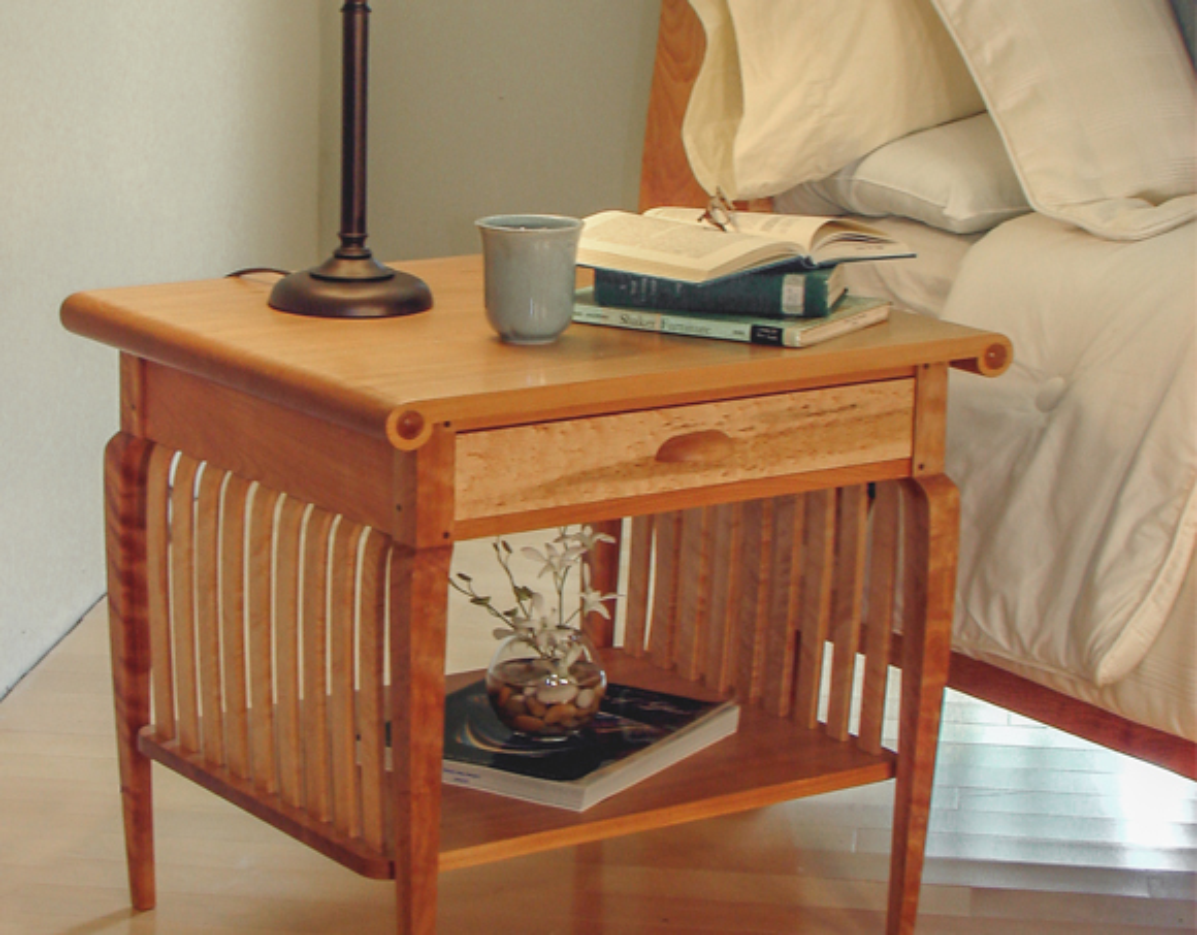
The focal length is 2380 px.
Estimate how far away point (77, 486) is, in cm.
283.7
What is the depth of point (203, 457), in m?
2.054
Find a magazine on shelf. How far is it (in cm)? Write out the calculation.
Pixel: (585, 754)
Opposite edges: (444, 760), (735, 727)
Apparent size = sqrt((735 - 444)^2 + (760 - 727)^2) = 293 px
True size ≈ 26.1 cm
Distance from the camera = focal length * true size / apparent size = 2380 * 26.1 / 293 = 212.0 cm
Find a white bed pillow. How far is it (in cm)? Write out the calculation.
Pixel: (923, 180)
Opposite edges: (777, 199), (1014, 172)
Apparent size = sqrt((1014 - 777)^2 + (199 - 172)^2) = 239 px
True size ≈ 26.6 cm
Distance from the camera = focal length * true size / apparent size = 2380 * 26.6 / 239 = 264.9 cm
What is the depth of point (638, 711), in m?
2.218
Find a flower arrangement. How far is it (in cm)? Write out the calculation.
Pixel: (545, 640)
Opposite edges: (541, 737), (562, 529)
Apparent size = sqrt((562 - 541)^2 + (737 - 529)^2) = 209 px
True size ≈ 18.9 cm
Distance from the camera = focal length * true size / apparent size = 2380 * 18.9 / 209 = 215.2 cm
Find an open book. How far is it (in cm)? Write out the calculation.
Pixel: (719, 246)
Opposite edges: (578, 246), (904, 246)
Apparent size = 904 - 578 = 326 px
True size ≈ 28.3 cm
Distance from the camera = focal length * true size / apparent size = 2380 * 28.3 / 326 = 206.6 cm
